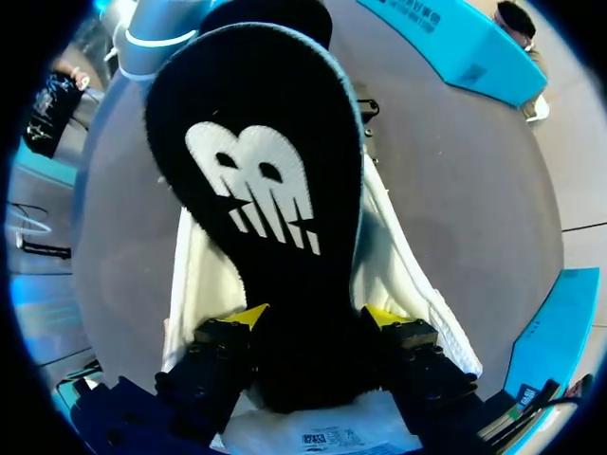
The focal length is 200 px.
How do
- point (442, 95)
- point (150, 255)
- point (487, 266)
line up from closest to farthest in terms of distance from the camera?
point (150, 255) < point (487, 266) < point (442, 95)

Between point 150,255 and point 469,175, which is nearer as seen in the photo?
point 150,255

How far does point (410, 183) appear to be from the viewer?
162 millimetres

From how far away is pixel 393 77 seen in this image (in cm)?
17.7

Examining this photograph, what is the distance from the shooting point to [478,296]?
15.6 cm

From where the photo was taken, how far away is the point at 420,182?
0.163 m

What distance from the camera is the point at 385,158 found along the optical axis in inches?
6.40

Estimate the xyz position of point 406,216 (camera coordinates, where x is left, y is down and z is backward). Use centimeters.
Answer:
(-7.7, -1.4, -15.8)

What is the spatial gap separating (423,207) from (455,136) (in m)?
0.114

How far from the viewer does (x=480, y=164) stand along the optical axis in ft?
0.567

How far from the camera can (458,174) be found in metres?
0.168

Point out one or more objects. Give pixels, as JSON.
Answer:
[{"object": "insole", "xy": [255, 190]}]

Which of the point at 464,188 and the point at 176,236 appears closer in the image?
the point at 176,236

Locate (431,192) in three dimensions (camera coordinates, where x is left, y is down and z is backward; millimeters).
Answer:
(-107, -38, -163)

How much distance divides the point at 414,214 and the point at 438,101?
16.8cm

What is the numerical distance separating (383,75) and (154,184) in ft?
0.933

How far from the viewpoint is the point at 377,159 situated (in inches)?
6.38

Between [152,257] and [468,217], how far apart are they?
31.5 centimetres
